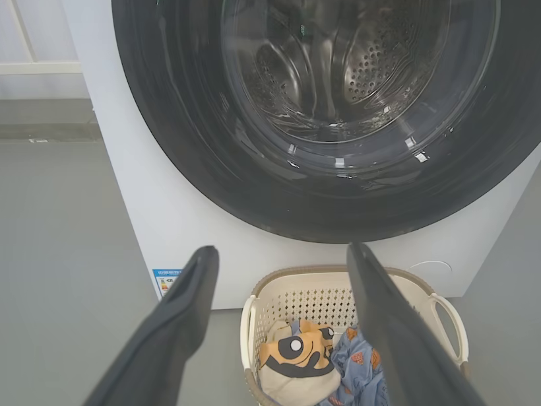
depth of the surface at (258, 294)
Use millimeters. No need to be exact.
503 millimeters

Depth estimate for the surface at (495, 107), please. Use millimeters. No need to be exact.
350 millimeters

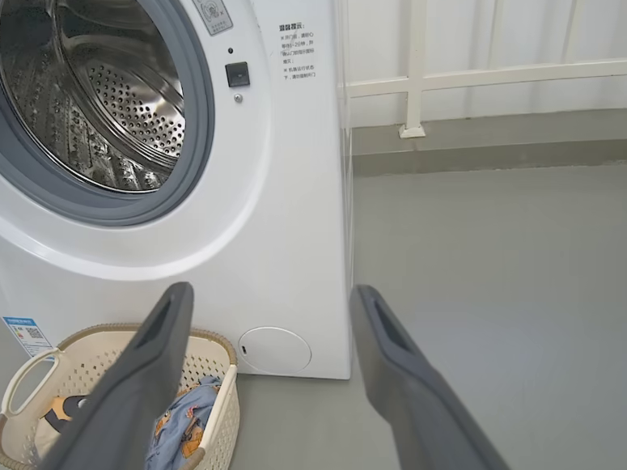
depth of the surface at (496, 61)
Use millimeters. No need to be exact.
1170 millimeters

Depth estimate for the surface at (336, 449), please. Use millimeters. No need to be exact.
533 millimeters

